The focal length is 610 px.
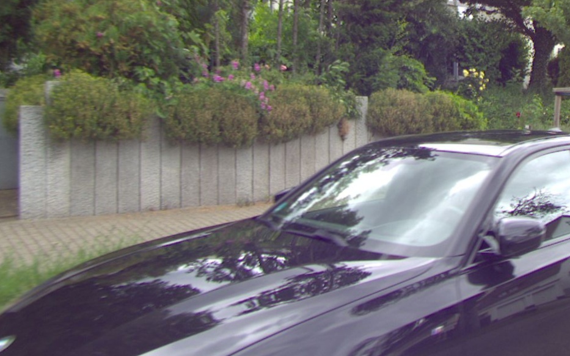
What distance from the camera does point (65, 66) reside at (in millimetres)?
7752

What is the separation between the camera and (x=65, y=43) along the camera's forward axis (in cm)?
848

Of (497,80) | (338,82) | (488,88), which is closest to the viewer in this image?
(338,82)

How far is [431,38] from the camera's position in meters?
15.9

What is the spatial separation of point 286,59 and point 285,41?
467 millimetres

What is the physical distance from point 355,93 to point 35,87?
16.9 ft

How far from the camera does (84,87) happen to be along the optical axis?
7.40m

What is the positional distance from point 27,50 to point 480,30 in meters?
11.6

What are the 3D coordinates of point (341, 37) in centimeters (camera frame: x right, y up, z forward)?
(101, 239, 1059)

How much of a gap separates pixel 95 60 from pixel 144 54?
24.7 inches

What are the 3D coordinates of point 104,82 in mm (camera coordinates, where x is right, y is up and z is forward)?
(-2134, 1126, 7659)

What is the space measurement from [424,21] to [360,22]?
232 inches

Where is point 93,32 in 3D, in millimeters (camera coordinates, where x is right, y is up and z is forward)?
(-2423, 1810, 8133)

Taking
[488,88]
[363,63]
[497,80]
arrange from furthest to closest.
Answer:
1. [497,80]
2. [488,88]
3. [363,63]

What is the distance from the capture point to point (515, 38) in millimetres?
20078

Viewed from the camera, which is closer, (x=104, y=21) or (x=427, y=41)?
(x=104, y=21)

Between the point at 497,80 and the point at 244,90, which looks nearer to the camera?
the point at 244,90

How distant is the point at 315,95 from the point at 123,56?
2.72m

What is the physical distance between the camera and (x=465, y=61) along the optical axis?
16486mm

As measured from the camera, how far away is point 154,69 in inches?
337

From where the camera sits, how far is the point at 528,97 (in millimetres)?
15769

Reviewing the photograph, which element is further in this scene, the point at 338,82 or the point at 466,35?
the point at 466,35

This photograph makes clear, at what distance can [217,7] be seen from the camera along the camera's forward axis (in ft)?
30.2
